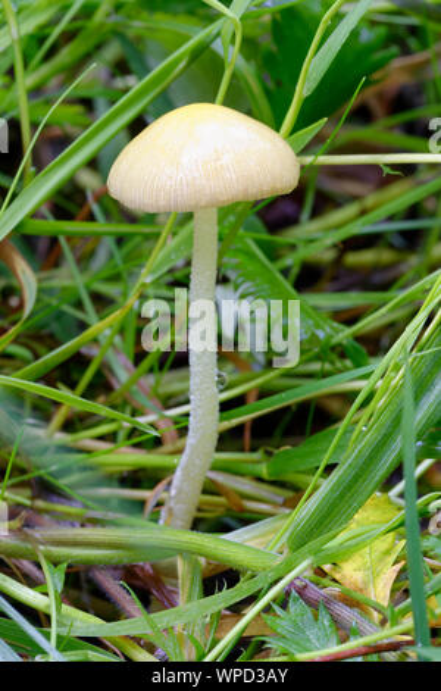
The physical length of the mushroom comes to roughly 0.068 m.
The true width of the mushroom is 0.029 m.
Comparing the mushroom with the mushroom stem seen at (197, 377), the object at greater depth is the mushroom stem.
